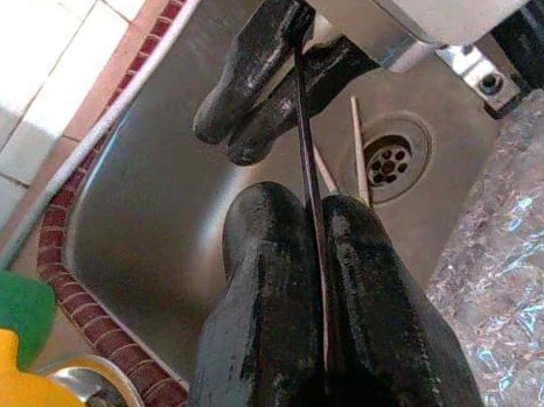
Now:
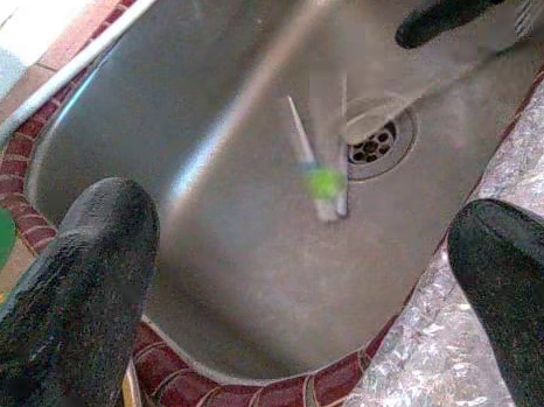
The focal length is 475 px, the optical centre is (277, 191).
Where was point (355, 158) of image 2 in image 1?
[375, 180]
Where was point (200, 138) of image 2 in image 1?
[223, 181]
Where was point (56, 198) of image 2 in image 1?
[91, 263]
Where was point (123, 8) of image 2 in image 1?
[132, 73]
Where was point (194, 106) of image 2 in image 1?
[213, 152]
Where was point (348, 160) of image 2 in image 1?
[368, 184]
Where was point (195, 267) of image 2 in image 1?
hidden
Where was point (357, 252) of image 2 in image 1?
hidden
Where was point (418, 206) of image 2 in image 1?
[443, 223]
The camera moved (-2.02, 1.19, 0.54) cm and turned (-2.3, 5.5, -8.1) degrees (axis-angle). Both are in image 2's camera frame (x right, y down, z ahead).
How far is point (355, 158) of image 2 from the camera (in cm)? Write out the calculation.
In image 1: (375, 180)
Lens distortion: small
With the camera's turn undone = (375, 180) rotated by (2.3, -5.5, 8.1) degrees = (330, 172)
Disparity in x = 330 − 355 = -25 px
Pixels from centre = 330 − 277 = 53 px
Depth = (focal length × move right − pixels from centre × move ahead) / disparity = (475 × (-2.02) − 53 × 0.54) / (-25) = (-959.5 − 28.62) / (-25) = -988.12 / (-25) = 39.5 cm
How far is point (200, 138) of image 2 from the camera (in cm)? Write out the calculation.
In image 1: (223, 181)
Lens distortion: small
With the camera's turn undone = (223, 181) rotated by (2.3, -5.5, 8.1) degrees = (180, 151)
Disparity in x = 180 − 200 = -20 px
Pixels from centre = 180 − 277 = -97 px
Depth = (focal length × move right − pixels from centre × move ahead) / disparity = (475 × (-2.02) − (-97) × 0.54) / (-20) = (-959.5 − (-52.38)) / (-20) = -907.12 / (-20) = 45.4 cm
